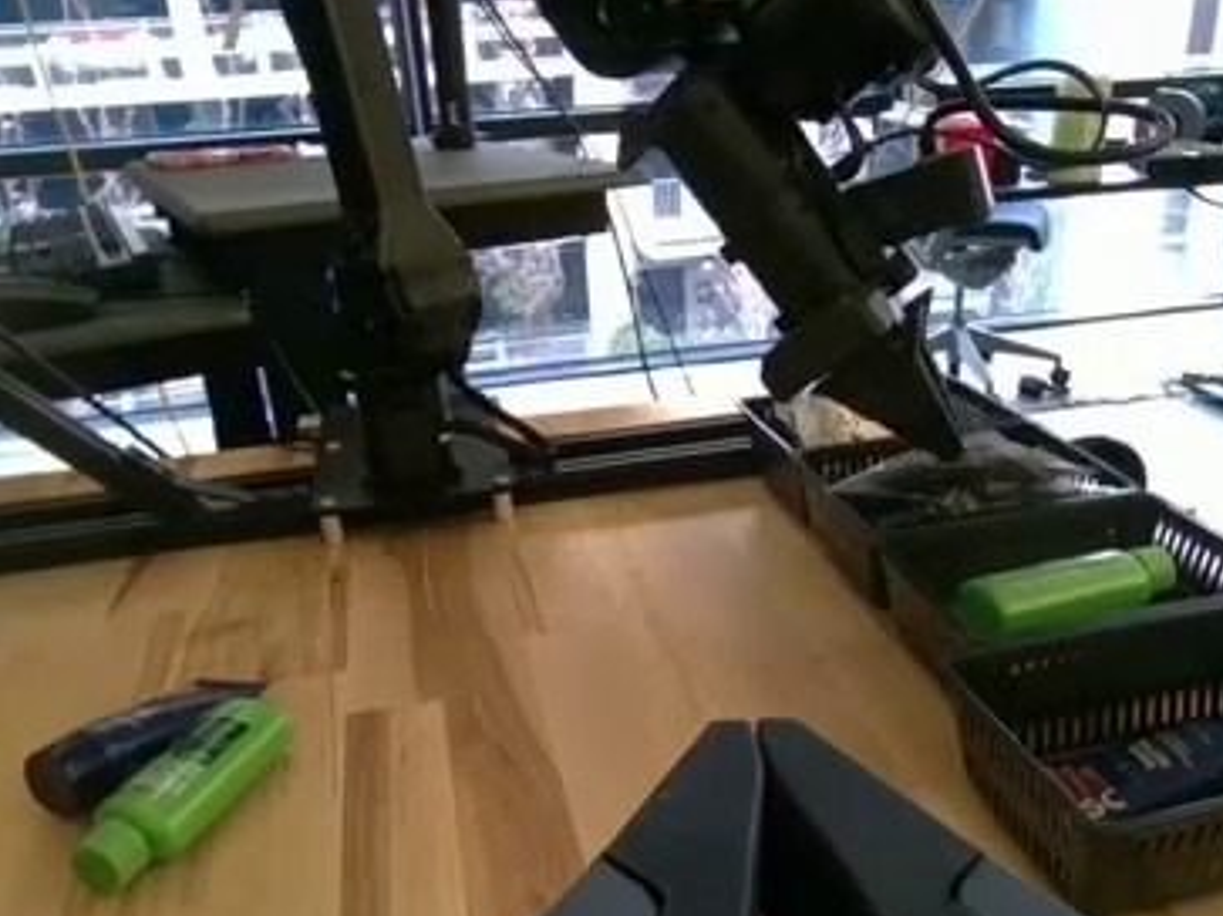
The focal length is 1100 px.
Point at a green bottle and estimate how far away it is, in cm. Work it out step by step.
Position in the image: (190, 786)
Edges: (81, 879), (279, 712)
Span in pixels = √((279 - 81)² + (879 - 712)²) = 259 px
Physical span ≈ 9.7 cm
Distance = focal length × physical span / span in pixels = 1100 × 9.7 / 259 = 41.2 cm
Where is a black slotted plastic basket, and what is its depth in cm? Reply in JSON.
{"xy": [803, 473], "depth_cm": 63.0}
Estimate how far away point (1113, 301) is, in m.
3.891
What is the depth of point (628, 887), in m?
0.070
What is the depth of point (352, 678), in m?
0.528
